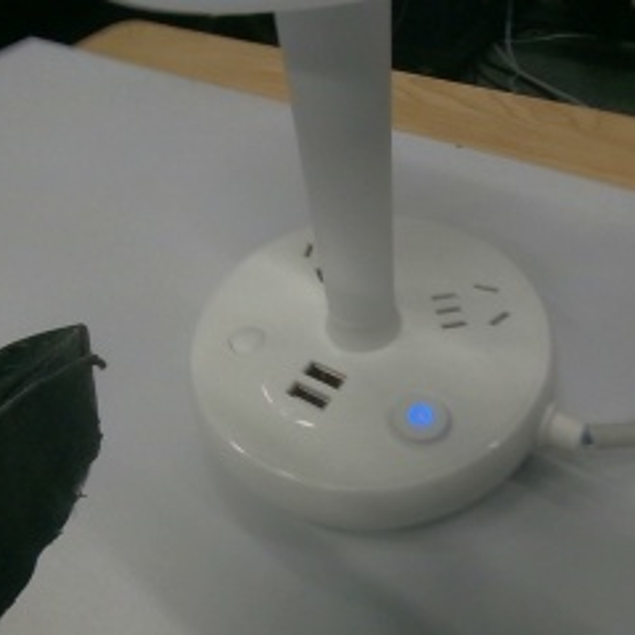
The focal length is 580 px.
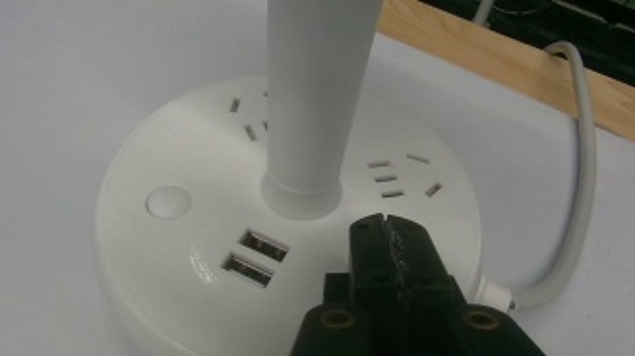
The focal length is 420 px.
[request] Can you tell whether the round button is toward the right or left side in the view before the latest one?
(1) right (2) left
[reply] 1
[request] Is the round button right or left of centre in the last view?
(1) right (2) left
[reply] 2
